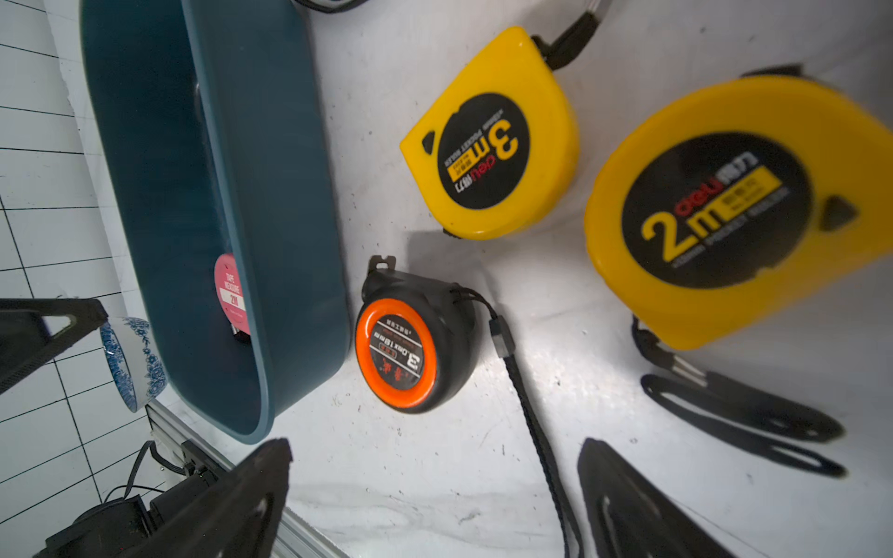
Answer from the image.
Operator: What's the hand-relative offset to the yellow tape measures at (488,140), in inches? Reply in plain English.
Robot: 0.7 inches to the right, 3.1 inches up and 2.0 inches forward in the hand's frame.
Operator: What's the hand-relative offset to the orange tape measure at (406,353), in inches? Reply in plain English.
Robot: 0.5 inches to the left, 0.2 inches up and 1.6 inches forward in the hand's frame.
